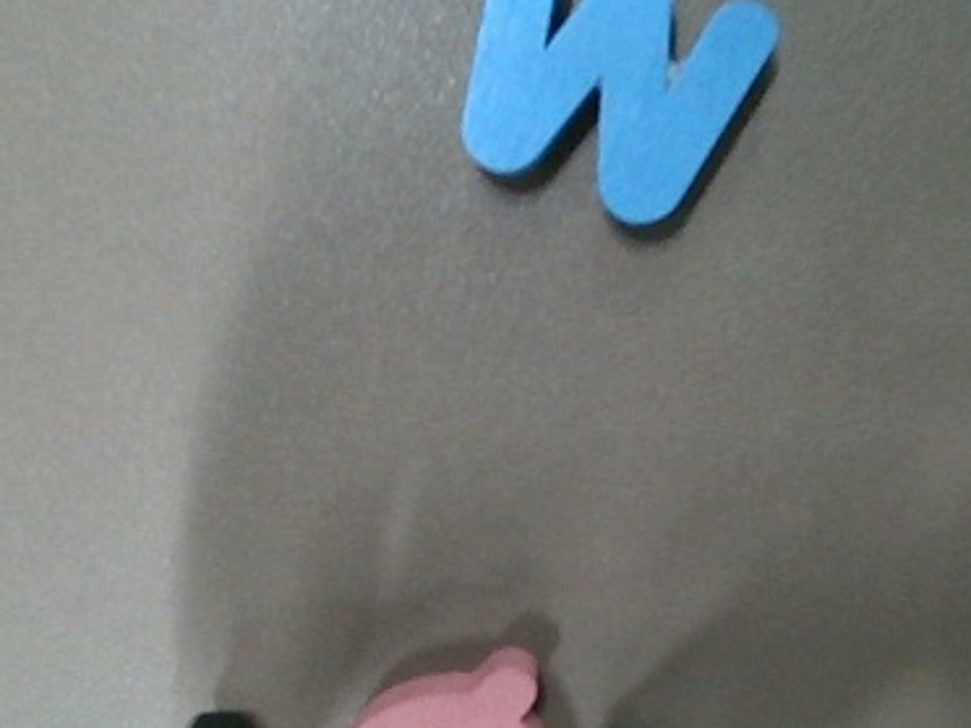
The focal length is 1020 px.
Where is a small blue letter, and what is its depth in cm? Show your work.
Position in the image: (666, 110)
Endpoints: (477, 36), (728, 126)
Size in pixels = √((728 - 477)² + (126 - 36)²) = 267 px
Physical size ≈ 3.4 cm
Depth = focal length · physical size / size in pixels = 1020 · 3.4 / 267 = 13.0 cm
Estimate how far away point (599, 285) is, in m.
0.14
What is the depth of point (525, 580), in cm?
14.7
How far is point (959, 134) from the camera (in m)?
0.13
